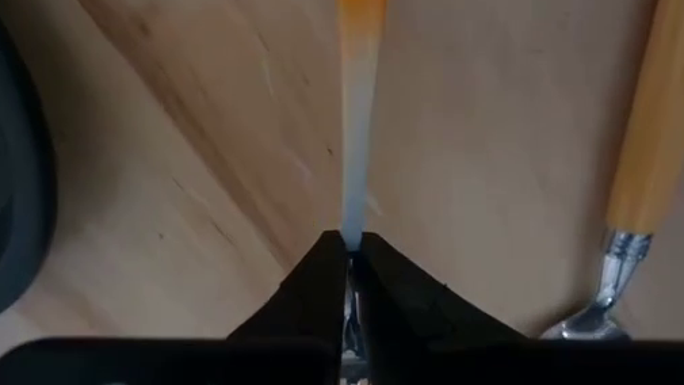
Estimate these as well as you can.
<question>How far from the surface at (558, 91) is the surface at (121, 323)?</question>
<answer>0.155m.</answer>
<question>How far from the surface at (149, 105) is the surface at (561, 182)?</question>
<answer>0.115m.</answer>
<question>How far from the surface at (519, 214) is the surface at (672, 54)?</question>
<answer>0.052m.</answer>
<question>please estimate depth for the surface at (561, 182)</question>
<answer>0.125m.</answer>
<question>From this vantage point, how far off is the surface at (121, 323)?</question>
<answer>0.149m.</answer>
<question>Find the depth of the surface at (558, 91).</question>
<answer>0.114m.</answer>
<question>Give me the range from the camera to the surface at (149, 105).</question>
<answer>0.115m.</answer>
<question>How much greater is the camera distance to the surface at (519, 214) than to the surface at (672, 54)?</question>
<answer>0.027m.</answer>
